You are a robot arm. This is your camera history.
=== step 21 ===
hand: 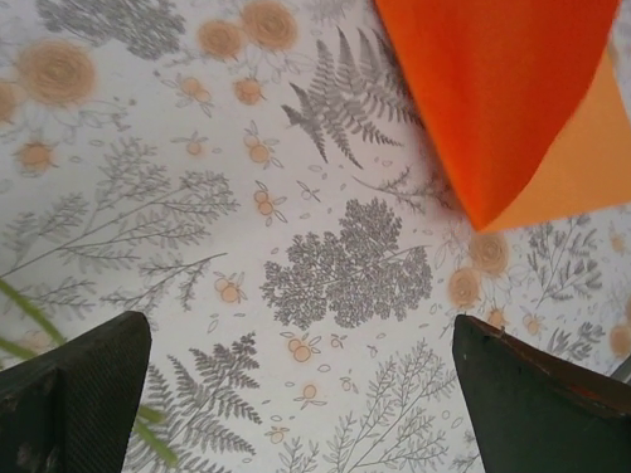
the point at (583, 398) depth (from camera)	0.08 metres
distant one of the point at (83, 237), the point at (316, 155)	The point at (316, 155)
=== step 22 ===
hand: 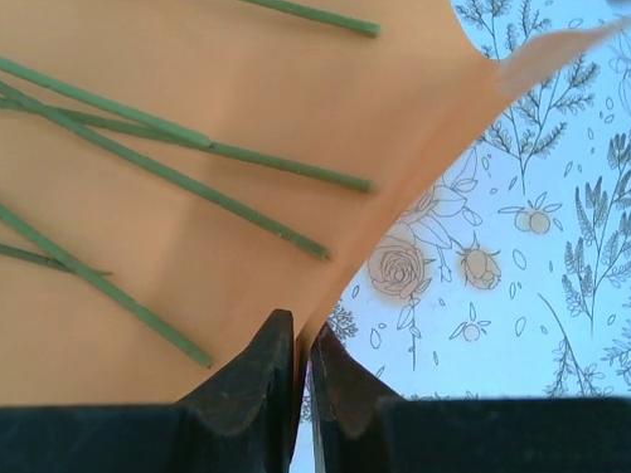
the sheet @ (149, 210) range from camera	0.22 metres
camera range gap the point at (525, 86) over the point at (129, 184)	0.04 metres
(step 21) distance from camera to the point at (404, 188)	0.37 metres
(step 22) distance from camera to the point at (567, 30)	0.27 metres
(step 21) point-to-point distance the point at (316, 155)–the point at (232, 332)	0.14 metres
